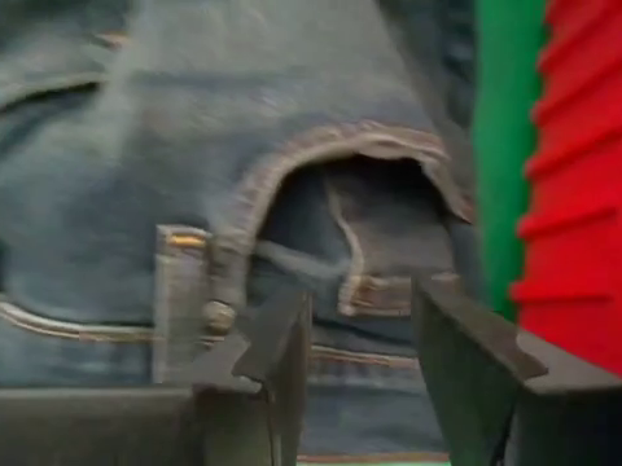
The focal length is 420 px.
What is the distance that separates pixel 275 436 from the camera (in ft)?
0.214

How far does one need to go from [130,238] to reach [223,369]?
125 millimetres

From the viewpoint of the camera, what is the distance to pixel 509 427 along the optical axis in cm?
6.1

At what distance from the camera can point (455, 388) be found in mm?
78

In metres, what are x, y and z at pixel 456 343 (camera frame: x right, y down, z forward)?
(0.027, 0.021, 0.077)

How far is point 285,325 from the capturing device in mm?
76

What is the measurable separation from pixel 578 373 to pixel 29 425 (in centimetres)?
6.6

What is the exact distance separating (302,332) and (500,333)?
3.7 centimetres

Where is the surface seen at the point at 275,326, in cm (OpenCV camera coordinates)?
(-0.6, 1.7, 7.6)

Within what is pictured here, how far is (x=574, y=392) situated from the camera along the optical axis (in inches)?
1.92

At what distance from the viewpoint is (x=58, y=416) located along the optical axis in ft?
0.113

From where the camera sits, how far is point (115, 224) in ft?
0.555

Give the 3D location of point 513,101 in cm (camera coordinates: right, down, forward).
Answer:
(11.7, -7.6, 23.9)

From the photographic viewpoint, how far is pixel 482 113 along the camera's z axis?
23.5cm

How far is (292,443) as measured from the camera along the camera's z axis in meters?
0.080

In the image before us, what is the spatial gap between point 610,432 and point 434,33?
24.2 centimetres
